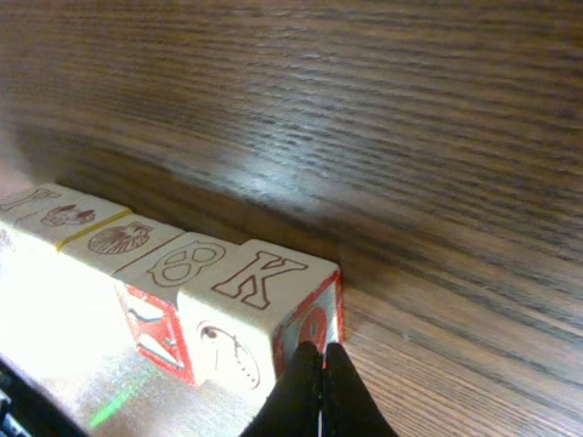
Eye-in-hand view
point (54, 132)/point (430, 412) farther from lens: Point (54, 132)
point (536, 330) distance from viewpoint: 3.1 inches
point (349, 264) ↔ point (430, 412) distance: 1.9 inches
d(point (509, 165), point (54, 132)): 6.7 inches
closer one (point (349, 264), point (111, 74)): Point (349, 264)
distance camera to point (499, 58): 2.5 inches
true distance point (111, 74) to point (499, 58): 4.5 inches
